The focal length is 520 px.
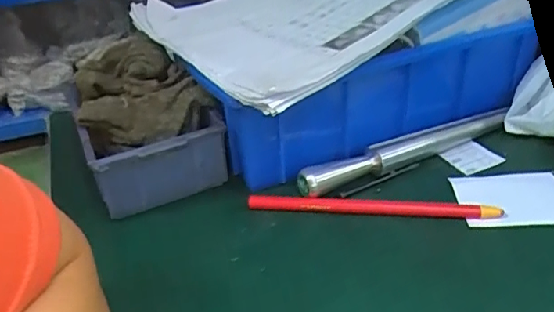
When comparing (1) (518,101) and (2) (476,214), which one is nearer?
(2) (476,214)

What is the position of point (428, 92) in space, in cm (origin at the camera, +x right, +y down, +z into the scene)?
(11.6, -4.9, 39.7)

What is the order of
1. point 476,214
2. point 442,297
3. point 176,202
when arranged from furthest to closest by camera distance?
1. point 176,202
2. point 476,214
3. point 442,297

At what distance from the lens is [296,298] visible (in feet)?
0.98

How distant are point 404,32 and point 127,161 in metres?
0.21

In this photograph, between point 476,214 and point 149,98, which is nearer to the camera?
point 476,214

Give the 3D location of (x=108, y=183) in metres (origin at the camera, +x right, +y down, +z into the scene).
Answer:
(-0.115, 0.018, 0.352)

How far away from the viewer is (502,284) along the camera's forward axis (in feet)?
0.99

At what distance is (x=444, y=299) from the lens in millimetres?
290

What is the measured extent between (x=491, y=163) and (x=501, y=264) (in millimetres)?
107

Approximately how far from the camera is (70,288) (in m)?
0.23

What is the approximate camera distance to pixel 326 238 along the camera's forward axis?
339 mm

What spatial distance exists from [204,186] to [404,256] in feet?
0.52

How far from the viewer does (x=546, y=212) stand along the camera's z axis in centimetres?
34.5

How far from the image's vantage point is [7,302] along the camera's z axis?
7.82 inches

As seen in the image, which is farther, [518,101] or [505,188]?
[518,101]

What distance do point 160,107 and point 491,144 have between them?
0.26 metres

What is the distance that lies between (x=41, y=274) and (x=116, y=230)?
0.521 feet

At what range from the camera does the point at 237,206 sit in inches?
14.85

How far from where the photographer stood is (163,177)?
0.37 m

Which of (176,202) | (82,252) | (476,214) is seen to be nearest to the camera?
(82,252)

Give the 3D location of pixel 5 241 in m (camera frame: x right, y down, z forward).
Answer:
(-0.101, 0.032, 0.193)

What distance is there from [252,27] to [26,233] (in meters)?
0.26
